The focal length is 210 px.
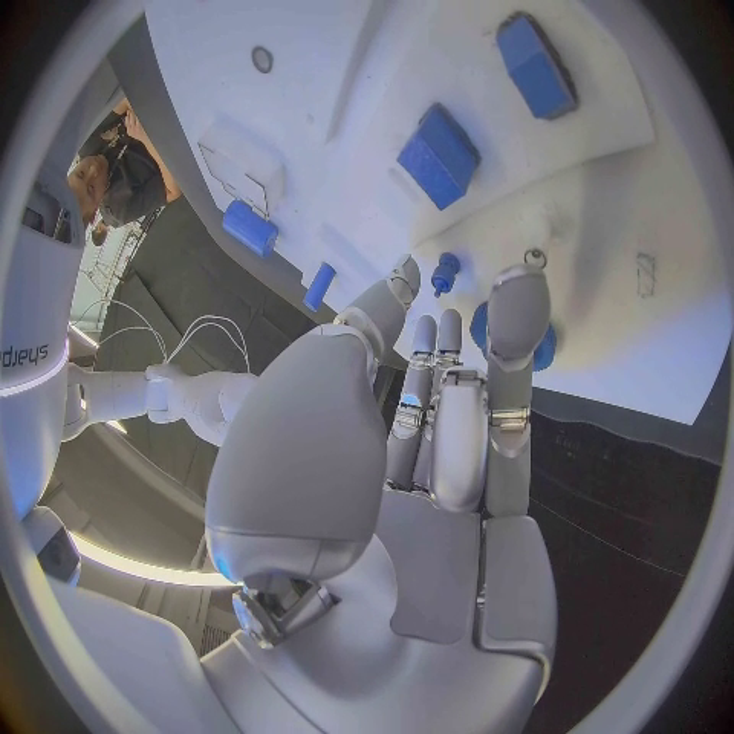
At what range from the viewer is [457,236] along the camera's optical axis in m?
0.087

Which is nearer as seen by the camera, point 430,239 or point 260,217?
point 430,239

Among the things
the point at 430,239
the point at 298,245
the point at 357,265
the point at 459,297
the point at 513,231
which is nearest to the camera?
the point at 513,231

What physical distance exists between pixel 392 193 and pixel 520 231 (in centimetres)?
6.0

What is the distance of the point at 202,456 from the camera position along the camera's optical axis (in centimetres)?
98.6

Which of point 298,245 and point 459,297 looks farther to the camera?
point 298,245

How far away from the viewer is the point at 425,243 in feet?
0.343

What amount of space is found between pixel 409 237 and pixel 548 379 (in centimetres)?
14.0

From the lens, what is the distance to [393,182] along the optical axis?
81 mm

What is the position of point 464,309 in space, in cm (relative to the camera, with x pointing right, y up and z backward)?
(6.2, 3.2, -12.9)

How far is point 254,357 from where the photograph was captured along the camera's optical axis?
1084mm

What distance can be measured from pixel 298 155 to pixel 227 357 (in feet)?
4.110

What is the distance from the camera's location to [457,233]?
8.6 centimetres

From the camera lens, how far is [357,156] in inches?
3.10

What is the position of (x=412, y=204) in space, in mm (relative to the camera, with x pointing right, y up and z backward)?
(20, 63, -87)

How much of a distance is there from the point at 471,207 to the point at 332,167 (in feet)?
0.246

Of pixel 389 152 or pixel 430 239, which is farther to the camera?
pixel 430 239

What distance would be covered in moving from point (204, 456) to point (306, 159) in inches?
56.32

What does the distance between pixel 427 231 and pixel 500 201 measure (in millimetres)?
42

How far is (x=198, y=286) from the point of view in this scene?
3.117 feet

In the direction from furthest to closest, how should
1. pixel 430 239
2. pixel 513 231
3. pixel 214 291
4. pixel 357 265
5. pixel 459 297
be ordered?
pixel 214 291, pixel 357 265, pixel 459 297, pixel 430 239, pixel 513 231

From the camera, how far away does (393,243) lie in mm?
120

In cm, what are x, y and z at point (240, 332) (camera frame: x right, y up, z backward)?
(-73.1, 16.4, -103.0)
